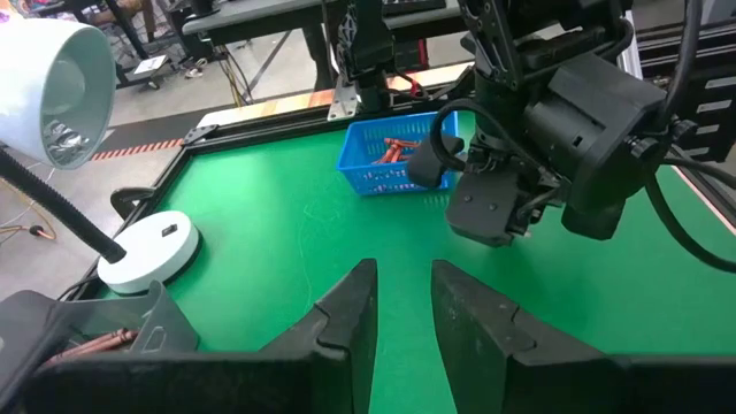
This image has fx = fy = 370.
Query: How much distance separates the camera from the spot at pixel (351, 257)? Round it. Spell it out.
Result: forty-three centimetres
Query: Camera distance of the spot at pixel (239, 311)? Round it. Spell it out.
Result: forty-one centimetres
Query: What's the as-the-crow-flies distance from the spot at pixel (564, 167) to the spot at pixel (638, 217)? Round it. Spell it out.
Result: twenty-four centimetres
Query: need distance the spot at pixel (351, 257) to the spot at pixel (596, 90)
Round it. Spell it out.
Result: thirty centimetres
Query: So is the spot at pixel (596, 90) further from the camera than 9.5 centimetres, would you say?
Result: yes
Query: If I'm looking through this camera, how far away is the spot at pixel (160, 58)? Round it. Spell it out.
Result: four hundred ten centimetres
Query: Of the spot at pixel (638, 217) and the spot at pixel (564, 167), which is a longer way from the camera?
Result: the spot at pixel (638, 217)
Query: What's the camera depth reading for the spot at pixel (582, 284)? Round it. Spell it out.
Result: thirty-four centimetres
